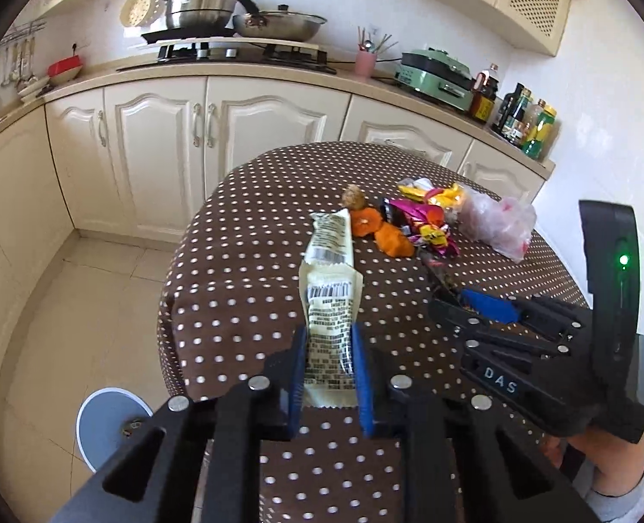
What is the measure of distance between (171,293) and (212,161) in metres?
0.728

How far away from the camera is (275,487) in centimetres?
9.0

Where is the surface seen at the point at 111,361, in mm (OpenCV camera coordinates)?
(-738, 344, 661)

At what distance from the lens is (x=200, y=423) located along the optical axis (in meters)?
0.065

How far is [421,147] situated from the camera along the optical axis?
2.327 feet

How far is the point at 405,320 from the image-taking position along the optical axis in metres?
0.182

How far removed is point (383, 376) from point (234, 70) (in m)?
0.777

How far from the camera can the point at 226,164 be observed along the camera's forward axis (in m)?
0.769

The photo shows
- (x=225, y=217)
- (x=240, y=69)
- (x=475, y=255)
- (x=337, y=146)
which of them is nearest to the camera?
(x=225, y=217)

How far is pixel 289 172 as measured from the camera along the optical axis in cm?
29.6

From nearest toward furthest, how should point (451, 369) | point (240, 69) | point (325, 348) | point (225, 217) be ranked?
point (325, 348), point (451, 369), point (225, 217), point (240, 69)

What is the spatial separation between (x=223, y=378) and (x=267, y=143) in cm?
73.5

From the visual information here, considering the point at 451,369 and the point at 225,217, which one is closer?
the point at 451,369

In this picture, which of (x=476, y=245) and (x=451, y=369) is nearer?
(x=451, y=369)

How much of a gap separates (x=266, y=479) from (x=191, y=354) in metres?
0.080

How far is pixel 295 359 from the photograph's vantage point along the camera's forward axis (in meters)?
0.094

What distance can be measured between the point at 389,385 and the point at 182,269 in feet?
0.528

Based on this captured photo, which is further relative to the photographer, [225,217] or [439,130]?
[439,130]

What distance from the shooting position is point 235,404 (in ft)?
0.219

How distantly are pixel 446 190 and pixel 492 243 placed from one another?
8.8 cm

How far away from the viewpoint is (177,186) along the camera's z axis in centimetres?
81.6

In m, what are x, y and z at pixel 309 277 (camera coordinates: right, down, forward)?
(-0.006, 0.008, 0.133)

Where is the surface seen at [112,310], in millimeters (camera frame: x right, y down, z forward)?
(-819, 187, 791)
